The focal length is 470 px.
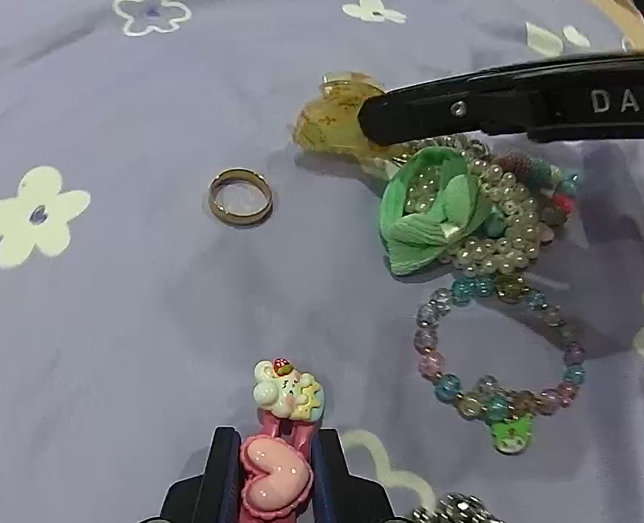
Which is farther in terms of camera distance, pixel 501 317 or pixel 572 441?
pixel 501 317

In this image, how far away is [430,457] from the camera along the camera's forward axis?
0.416 feet

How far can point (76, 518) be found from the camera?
9.8cm

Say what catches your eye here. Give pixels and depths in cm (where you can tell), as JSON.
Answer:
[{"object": "beaded bracelet", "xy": [499, 350]}, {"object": "silver chain", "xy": [461, 518]}, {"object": "green bow", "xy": [434, 206], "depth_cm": 16.3}, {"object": "pink heart hair clip", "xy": [275, 478], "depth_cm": 10.2}, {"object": "gold ring", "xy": [240, 195]}]

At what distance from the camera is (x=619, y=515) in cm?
11.0

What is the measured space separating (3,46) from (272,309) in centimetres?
21.0

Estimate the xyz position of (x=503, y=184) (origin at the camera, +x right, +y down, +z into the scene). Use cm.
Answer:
(7.7, -3.4, 18.5)

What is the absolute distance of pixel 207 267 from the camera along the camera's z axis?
0.151 m

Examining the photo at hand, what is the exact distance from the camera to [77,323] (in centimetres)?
13.1

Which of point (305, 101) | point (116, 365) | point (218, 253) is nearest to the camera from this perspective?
point (116, 365)

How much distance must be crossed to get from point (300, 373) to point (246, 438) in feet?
0.084

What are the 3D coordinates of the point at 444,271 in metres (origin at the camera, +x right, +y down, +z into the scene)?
(0.046, 0.003, 0.170)

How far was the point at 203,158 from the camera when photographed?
17.7 cm

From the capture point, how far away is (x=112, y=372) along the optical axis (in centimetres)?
12.5

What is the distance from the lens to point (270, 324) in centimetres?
14.4

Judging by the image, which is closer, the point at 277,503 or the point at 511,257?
the point at 277,503

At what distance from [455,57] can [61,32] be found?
22.7cm

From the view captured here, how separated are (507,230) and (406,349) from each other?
67 mm
